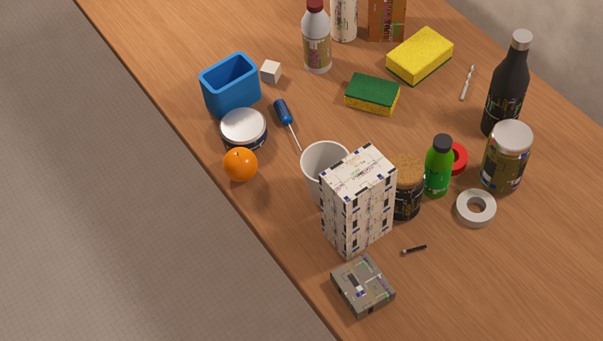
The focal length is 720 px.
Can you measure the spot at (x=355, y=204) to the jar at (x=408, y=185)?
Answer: I'd say 12 centimeters.
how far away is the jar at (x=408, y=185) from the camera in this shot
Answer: 110 centimeters from the camera.
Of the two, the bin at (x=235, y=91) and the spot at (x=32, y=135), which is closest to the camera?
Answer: The bin at (x=235, y=91), it seems.
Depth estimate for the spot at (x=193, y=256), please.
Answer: It's about 201 centimeters away.
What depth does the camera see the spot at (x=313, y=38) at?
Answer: Close to 130 centimeters.
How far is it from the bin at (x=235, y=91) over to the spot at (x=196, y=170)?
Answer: I get 92 centimeters.
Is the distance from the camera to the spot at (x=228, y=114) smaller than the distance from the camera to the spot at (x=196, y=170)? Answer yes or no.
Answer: Yes
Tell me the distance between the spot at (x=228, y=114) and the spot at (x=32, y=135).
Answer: They're about 123 centimeters apart.
